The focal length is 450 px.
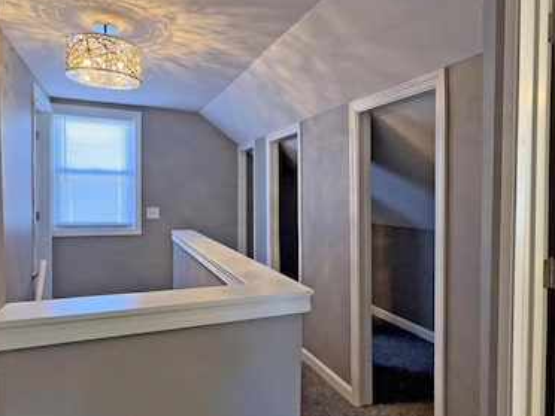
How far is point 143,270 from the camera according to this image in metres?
4.90

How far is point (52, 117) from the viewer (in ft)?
14.7

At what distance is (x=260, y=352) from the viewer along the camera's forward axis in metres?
1.45

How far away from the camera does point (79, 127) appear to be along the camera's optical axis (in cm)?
464

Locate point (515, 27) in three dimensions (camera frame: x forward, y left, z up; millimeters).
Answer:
(1224, -669, 505)

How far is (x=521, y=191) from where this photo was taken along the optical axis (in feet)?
4.00

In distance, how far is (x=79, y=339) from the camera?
1242mm

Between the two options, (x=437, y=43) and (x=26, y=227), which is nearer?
(x=437, y=43)

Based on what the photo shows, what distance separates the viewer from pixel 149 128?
16.0ft

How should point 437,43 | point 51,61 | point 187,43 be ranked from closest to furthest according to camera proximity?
point 437,43 < point 187,43 < point 51,61

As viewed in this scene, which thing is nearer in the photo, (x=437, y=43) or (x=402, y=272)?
(x=437, y=43)

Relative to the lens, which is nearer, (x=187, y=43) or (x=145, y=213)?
(x=187, y=43)

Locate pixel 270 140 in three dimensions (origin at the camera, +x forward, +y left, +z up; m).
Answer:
(4.10, 0.05, 0.60)

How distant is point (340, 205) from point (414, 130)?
72 cm

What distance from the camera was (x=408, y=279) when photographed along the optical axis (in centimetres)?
429

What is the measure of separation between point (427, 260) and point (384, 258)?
698mm

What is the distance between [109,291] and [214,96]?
7.58ft

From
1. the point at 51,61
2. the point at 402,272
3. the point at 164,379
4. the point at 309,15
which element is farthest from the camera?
the point at 402,272

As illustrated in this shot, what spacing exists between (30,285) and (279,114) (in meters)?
2.17

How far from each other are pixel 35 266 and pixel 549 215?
344cm

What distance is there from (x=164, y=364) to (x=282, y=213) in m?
3.35

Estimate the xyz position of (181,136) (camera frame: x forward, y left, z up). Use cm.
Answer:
(500, 102, 77)

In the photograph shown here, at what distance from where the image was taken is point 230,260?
218cm
